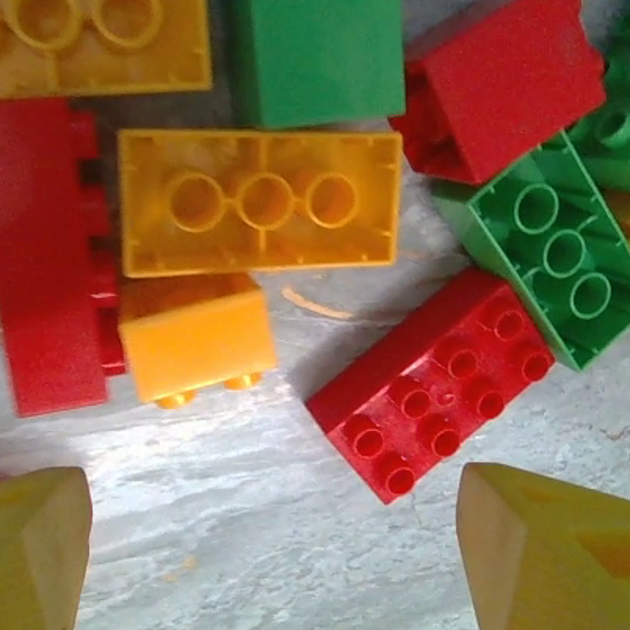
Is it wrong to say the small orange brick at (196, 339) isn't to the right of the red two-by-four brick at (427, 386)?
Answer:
No.
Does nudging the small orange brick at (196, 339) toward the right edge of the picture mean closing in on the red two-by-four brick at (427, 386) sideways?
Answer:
Yes.
